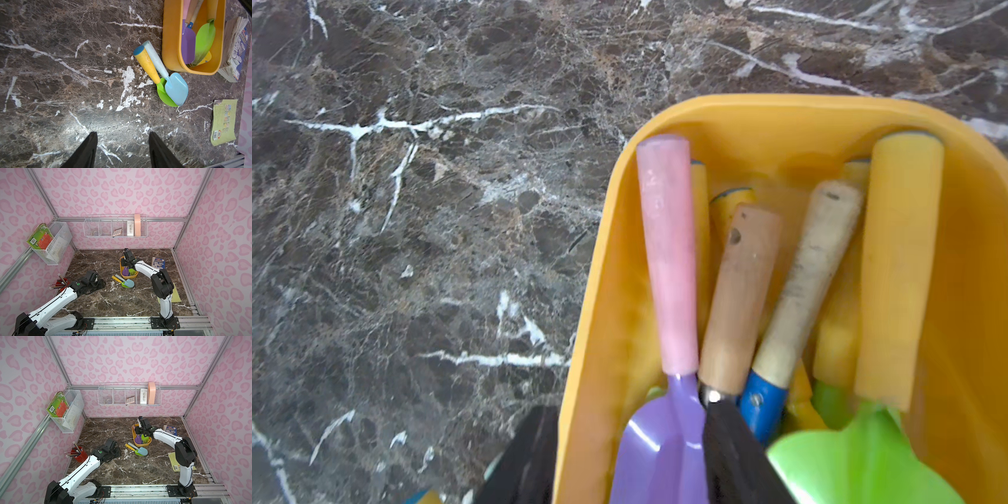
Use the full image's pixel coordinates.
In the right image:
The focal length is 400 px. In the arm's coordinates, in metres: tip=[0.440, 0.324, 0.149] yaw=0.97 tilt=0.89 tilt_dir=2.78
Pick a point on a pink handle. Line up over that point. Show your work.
Pink handle: at (666, 259)
Going straight down, the gripper lands at: (681, 407)
Gap right in the picture ≈ 0.000 m
Gap up in the picture ≈ 0.057 m
Picture right, in the arm's axes = (cos(yaw), sin(yaw)) = (cos(0.97), sin(0.97)) = (0.565, 0.825)
Picture up, in the arm's axes = (-sin(yaw), cos(yaw)) = (-0.825, 0.565)
Move = gap right × picture right + gap up × picture up = 0.000 × (0.565, 0.825) + 0.057 × (-0.825, 0.565) = (-0.047, 0.032) m
Goal = tip + move = (0.440, 0.324) + (-0.047, 0.032) = (0.393, 0.356) m
Length of the move = √((-0.047)² + 0.032²) = 0.057 m
Lined up already (within 0.02 m)? 0.057 ≥ 0.02, so no
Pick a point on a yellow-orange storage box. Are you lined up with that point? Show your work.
Yellow-orange storage box: at (977, 227)
Going straight down, the gripper lands at: (681, 407)
Gap right in the picture ≈ 0.126 m
Gap up in the picture ≈ 0.066 m
Picture right, in the arm's axes = (cos(yaw), sin(yaw)) = (cos(0.97), sin(0.97)) = (0.565, 0.825)
Picture up, in the arm's axes = (-sin(yaw), cos(yaw)) = (-0.825, 0.565)
Move = gap right × picture right + gap up × picture up = 0.126 × (0.565, 0.825) + 0.066 × (-0.825, 0.565) = (0.017, 0.141) m
Goal = tip + move = (0.440, 0.324) + (0.017, 0.141) = (0.457, 0.465) m
Length of the move = √(0.017² + 0.141²) = 0.142 m
Lined up (within 0.02 m)? 0.142 ≥ 0.02, so no
